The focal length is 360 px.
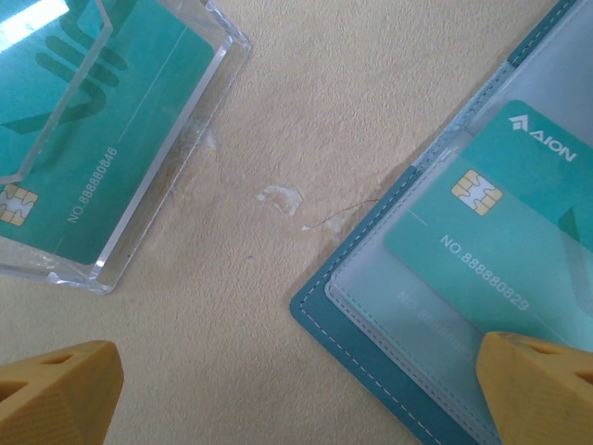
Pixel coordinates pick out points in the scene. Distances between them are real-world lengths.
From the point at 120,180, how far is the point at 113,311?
0.047m

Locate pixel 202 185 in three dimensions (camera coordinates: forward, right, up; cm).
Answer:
(12.8, -3.2, 1.2)

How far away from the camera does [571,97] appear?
100mm

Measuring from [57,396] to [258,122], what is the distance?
3.77 inches

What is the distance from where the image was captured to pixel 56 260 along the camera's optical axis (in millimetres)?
115

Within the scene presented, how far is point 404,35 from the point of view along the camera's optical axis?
12.1cm

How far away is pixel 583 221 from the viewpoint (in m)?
0.091

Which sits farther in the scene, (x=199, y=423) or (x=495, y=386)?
(x=199, y=423)

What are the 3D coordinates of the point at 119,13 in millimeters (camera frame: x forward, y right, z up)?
(107, -52, 62)

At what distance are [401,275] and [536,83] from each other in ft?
0.222

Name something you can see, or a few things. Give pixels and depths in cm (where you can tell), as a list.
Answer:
- clear acrylic stand (213, 66)
- teal-green credit card (500, 232): 9.6 cm

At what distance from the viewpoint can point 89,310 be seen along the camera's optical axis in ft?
0.427

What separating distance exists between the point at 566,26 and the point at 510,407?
0.348 feet

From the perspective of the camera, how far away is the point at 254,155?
0.412ft

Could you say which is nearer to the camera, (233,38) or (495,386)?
(495,386)

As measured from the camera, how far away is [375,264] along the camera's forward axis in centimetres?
10.6

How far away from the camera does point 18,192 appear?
0.105 meters

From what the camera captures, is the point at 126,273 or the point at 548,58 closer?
the point at 548,58
